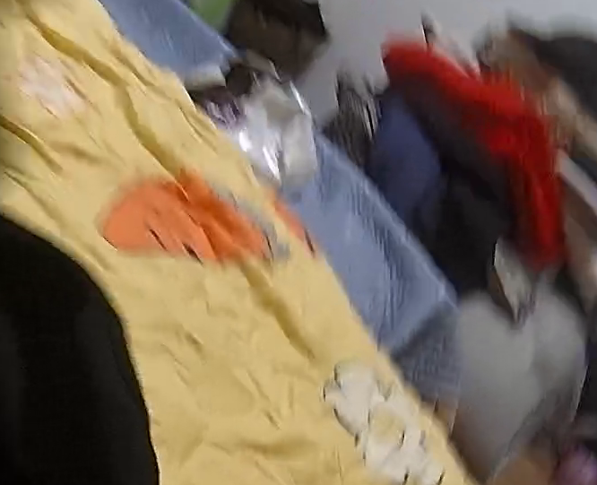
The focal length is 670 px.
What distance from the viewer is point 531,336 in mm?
1720

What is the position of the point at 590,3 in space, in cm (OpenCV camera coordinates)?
(114.3, -92.8, 227.2)

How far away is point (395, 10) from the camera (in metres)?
2.693

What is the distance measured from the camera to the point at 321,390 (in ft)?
1.254

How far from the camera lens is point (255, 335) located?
37.5 cm

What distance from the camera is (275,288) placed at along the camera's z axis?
444 millimetres

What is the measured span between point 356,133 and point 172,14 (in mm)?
846

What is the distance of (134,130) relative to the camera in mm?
480

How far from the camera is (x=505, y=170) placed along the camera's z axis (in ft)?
5.360

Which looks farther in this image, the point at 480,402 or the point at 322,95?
the point at 322,95

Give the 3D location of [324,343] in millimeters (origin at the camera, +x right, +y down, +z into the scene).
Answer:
(18, 65, 433)

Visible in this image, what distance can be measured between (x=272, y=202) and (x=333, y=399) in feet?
0.716

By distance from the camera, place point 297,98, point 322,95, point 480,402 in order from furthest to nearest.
point 322,95 → point 480,402 → point 297,98

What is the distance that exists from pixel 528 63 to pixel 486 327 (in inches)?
32.42

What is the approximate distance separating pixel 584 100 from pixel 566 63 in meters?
0.119

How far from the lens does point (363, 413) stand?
1.304 ft

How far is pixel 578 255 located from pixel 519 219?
0.261 m

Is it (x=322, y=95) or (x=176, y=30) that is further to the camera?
(x=322, y=95)

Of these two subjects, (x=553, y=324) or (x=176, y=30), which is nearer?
(x=176, y=30)

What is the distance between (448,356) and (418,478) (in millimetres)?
448

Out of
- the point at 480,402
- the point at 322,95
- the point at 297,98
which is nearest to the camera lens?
the point at 297,98

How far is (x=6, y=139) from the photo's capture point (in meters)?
0.346

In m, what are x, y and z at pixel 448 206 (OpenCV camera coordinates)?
(0.373, -0.096, 1.634)
